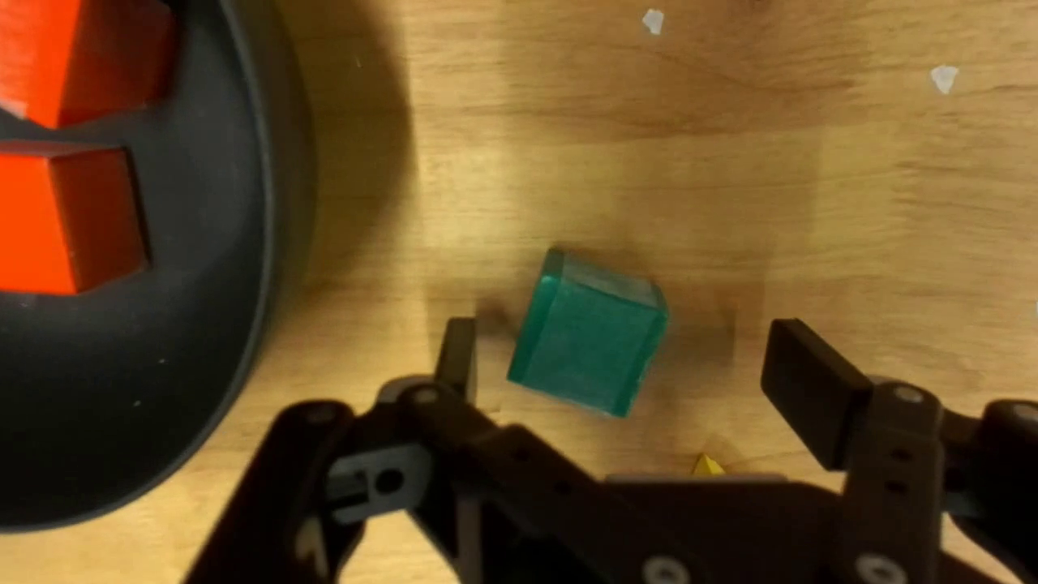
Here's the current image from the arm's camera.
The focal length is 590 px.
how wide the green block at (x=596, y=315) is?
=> 0.033 meters.
